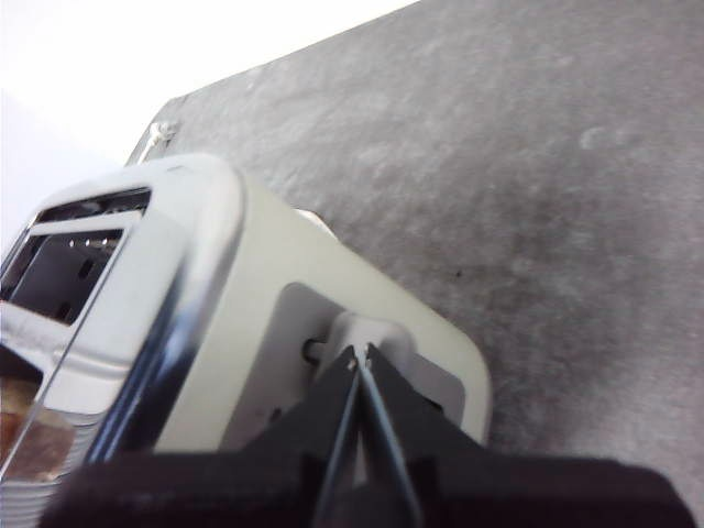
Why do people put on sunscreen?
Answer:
People put it on to protect their skin from sunburn.
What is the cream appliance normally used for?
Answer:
It is used for browning slices of bread.
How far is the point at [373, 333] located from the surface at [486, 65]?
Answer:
In the real scene, the point at [373, 333] and the surface at [486, 65] are separated by 31.1 cm, point to point.
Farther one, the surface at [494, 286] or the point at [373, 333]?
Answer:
Ranking the surface at [494, 286] and the point at [373, 333] by depth, the farther comes out as the surface at [494, 286].
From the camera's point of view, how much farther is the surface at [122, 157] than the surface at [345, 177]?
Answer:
The depth of the surface at [122, 157] minus the depth of the surface at [345, 177] comes out to 67.3 cm.
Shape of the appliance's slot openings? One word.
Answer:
Rectangular
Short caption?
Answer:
Gripper at a toaster's lever
